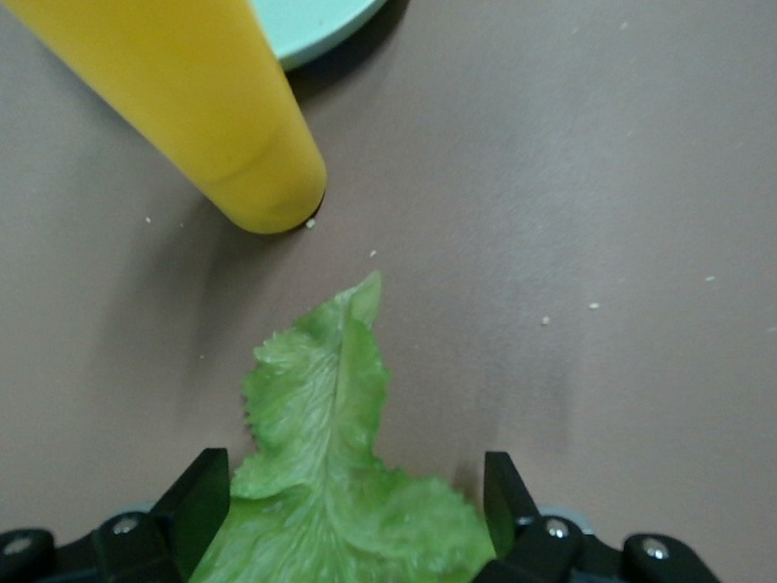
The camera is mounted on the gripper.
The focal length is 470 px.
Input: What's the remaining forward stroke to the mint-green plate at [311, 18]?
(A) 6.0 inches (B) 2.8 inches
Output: B
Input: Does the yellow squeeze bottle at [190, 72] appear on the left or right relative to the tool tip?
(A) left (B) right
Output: A
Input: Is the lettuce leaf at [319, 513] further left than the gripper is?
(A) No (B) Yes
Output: B
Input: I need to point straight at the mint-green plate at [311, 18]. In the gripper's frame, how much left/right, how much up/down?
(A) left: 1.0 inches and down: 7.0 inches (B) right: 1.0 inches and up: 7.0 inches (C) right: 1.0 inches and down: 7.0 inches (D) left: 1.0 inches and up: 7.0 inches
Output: D
